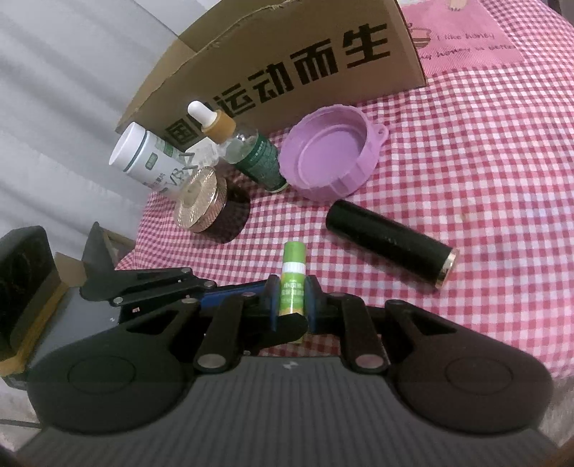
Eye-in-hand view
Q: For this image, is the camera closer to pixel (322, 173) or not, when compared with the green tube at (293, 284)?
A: Nope.
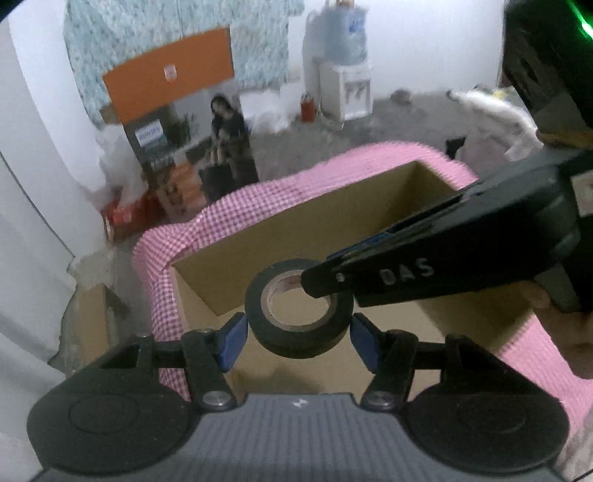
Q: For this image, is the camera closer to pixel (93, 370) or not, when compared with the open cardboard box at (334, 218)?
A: Yep.
